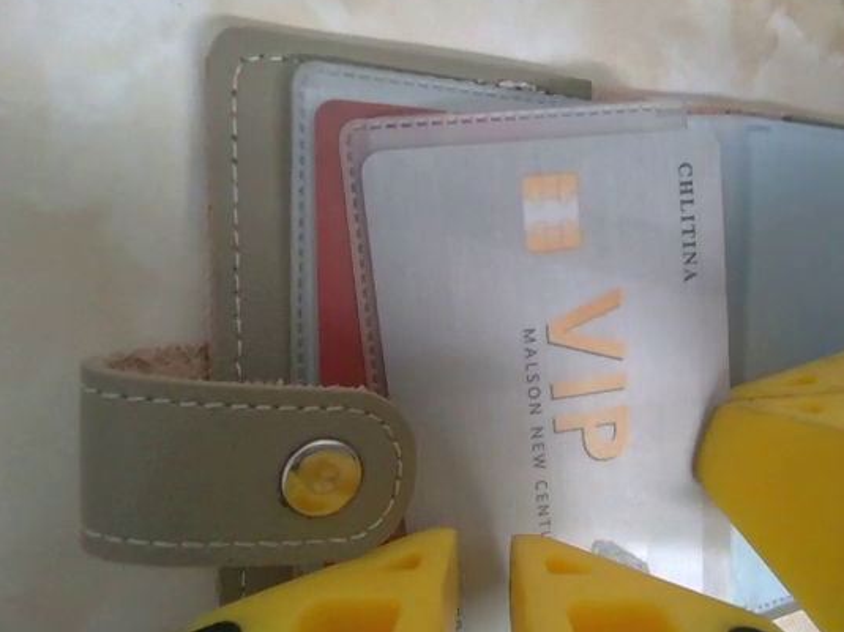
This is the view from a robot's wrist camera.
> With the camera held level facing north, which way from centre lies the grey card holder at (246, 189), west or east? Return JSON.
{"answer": "west"}
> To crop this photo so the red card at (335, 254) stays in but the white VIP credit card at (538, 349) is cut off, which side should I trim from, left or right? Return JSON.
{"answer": "right"}
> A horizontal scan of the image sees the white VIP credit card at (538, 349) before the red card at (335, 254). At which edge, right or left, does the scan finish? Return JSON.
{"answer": "left"}
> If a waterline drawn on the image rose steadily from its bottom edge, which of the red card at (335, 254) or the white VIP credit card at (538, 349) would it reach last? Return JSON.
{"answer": "the red card"}
